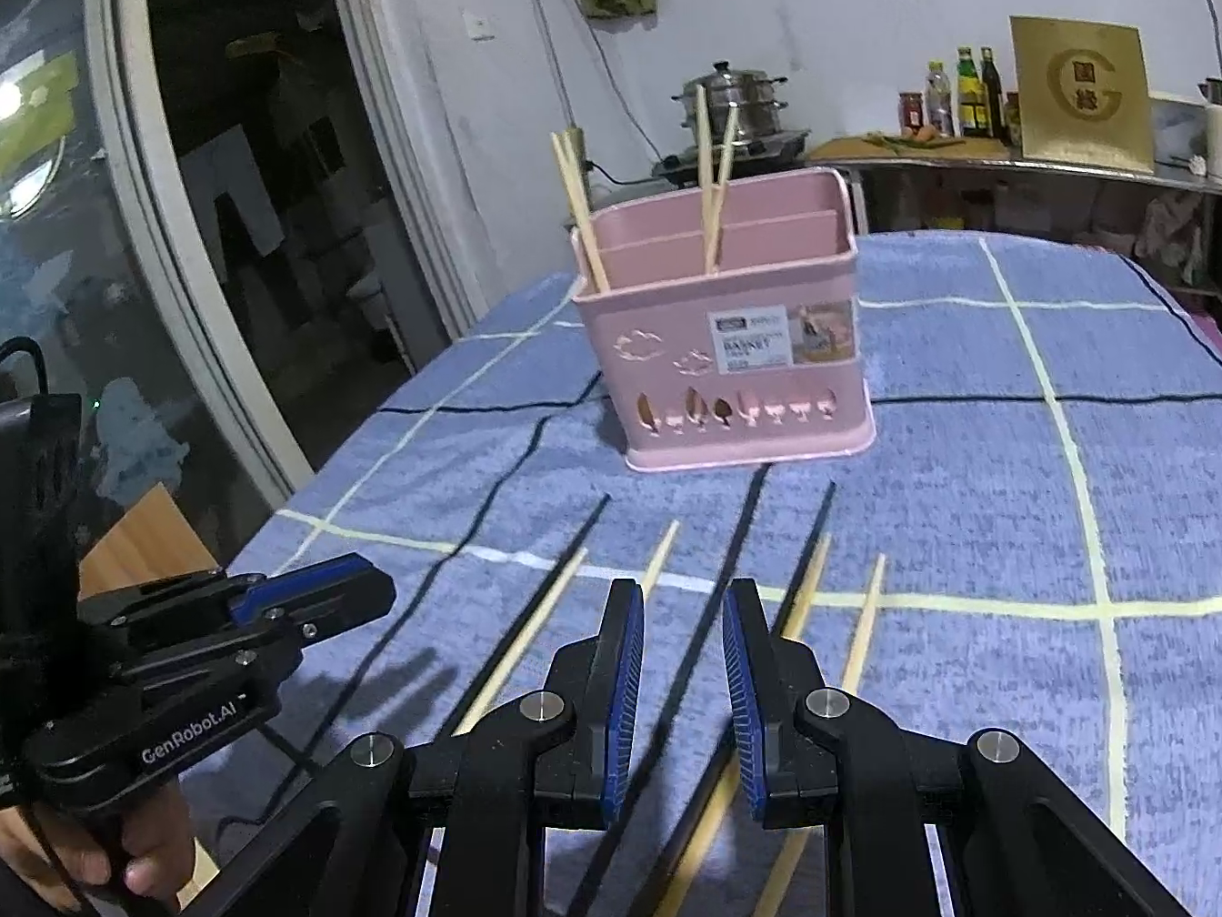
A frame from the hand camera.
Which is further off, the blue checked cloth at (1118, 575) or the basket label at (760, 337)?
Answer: the basket label
